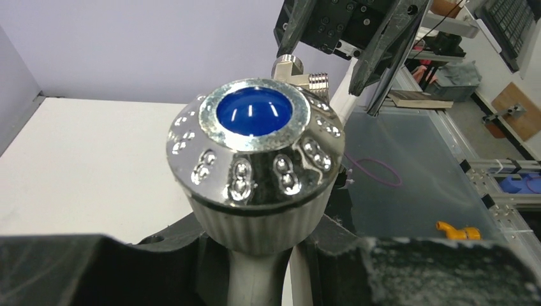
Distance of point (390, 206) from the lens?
0.685 m
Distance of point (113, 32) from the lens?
0.711 m
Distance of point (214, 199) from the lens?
0.053 m
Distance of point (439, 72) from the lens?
2.446 m
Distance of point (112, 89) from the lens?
0.834 m
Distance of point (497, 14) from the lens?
0.551 m
